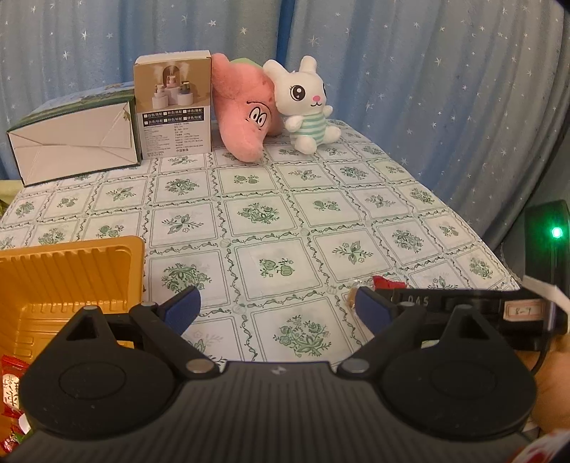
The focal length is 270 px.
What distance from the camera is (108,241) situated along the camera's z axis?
8.37 inches

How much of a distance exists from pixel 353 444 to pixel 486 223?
1.321 m

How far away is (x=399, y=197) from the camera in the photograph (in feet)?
1.414

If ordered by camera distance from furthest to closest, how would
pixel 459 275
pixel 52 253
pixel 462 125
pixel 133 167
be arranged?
pixel 462 125
pixel 133 167
pixel 459 275
pixel 52 253

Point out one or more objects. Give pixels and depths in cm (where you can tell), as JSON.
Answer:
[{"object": "printed box", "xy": [173, 107], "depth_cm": 40.1}, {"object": "orange tray", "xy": [71, 274], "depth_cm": 20.3}, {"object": "pink plush", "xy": [246, 114], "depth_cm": 45.4}, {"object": "white bunny plush", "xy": [306, 103], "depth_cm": 44.9}, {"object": "white-and-green carton", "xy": [75, 142], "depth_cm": 34.9}, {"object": "packet", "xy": [387, 283]}]

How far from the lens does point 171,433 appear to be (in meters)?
0.037

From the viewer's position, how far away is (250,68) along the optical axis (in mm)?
439

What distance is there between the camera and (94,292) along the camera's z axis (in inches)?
8.71

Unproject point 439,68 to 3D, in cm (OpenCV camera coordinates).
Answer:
(49.9, -48.6, 60.4)

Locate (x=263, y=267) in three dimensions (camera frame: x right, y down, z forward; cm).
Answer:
(-1.7, 4.7, 29.6)

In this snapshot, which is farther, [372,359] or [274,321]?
[274,321]

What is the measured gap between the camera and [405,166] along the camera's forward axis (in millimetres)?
854

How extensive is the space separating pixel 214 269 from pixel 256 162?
0.241 m

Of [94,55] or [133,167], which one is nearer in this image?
[133,167]

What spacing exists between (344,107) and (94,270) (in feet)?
2.454

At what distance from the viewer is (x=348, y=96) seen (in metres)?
0.705

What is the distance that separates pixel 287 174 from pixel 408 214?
21.3 cm

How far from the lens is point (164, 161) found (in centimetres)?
44.4
